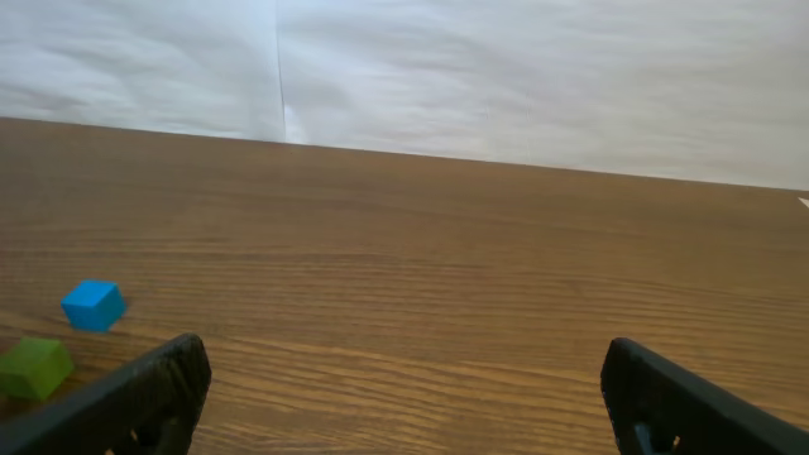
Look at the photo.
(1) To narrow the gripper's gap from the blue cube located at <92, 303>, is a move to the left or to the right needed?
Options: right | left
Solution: left
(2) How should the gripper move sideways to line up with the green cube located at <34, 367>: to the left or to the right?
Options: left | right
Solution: left
